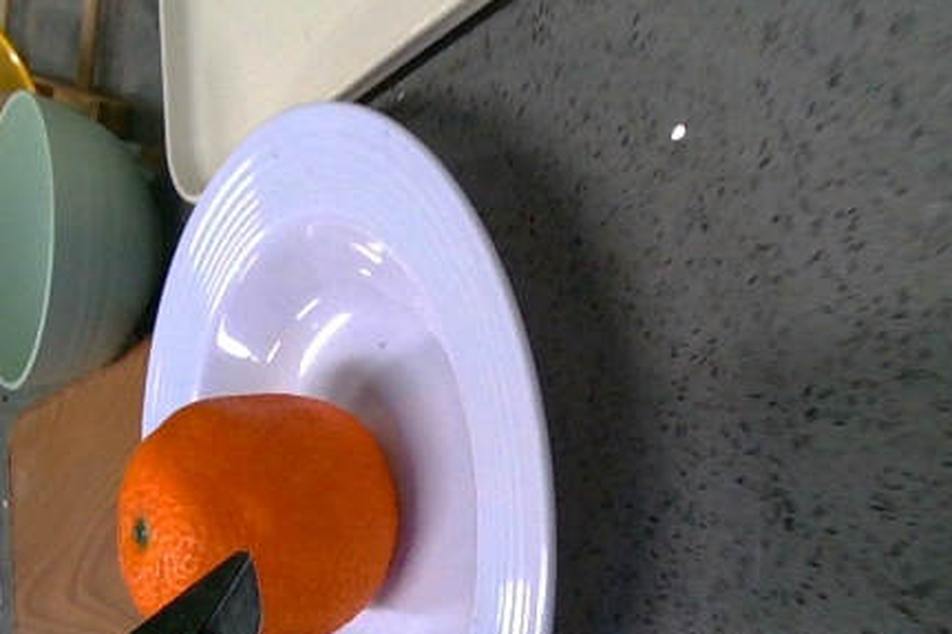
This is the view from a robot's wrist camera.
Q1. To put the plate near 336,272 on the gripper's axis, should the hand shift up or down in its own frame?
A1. down

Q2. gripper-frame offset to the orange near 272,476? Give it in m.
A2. 0.075 to the left / 0.065 down / 0.107 forward

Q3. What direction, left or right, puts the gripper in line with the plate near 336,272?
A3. left

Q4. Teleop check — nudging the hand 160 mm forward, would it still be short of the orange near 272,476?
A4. No.

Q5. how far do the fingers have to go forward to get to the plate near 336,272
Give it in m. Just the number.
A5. 0.166

